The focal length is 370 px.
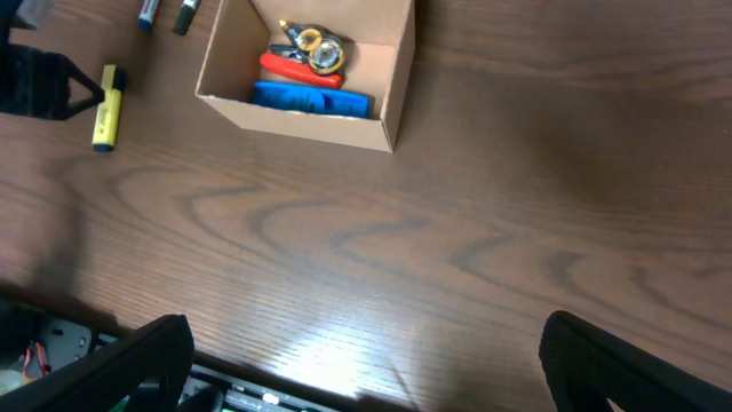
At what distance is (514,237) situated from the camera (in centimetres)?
38.7

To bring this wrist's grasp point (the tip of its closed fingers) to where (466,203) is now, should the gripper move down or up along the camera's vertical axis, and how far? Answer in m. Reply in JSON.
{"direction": "up", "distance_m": 0.036}

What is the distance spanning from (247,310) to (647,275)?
41.8cm

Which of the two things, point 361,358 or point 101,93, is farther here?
point 101,93

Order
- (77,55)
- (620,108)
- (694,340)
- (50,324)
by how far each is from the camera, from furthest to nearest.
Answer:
1. (77,55)
2. (50,324)
3. (620,108)
4. (694,340)

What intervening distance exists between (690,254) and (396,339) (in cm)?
30.0

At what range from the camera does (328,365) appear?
1.300 feet

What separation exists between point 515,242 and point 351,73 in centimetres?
26.7

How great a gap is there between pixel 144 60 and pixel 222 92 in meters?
0.19

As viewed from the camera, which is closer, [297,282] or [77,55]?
[297,282]

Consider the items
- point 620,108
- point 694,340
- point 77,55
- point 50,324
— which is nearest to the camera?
point 694,340

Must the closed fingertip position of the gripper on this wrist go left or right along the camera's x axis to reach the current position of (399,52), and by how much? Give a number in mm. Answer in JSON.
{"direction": "right", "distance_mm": 34}

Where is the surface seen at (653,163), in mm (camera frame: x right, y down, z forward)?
(298, -42, 376)

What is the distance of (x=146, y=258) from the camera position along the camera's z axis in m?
0.45

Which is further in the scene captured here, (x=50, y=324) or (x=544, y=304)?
(x=50, y=324)

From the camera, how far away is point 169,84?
0.48 metres

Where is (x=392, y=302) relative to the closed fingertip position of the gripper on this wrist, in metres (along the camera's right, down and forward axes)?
(0.032, 0.070, 0.301)

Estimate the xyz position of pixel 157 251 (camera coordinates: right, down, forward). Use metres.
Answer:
(-0.250, 0.057, 0.449)

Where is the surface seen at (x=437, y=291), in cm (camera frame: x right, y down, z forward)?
(7.9, 9.1, 39.0)

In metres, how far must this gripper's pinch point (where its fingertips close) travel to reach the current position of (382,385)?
0.33

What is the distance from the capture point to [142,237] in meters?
0.46

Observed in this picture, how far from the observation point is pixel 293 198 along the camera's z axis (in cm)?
43.2

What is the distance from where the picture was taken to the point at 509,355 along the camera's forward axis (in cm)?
37.0

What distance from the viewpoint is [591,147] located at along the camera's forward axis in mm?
389

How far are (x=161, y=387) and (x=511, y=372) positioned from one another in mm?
364

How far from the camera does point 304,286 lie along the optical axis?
41.4 centimetres

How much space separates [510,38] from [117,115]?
500mm
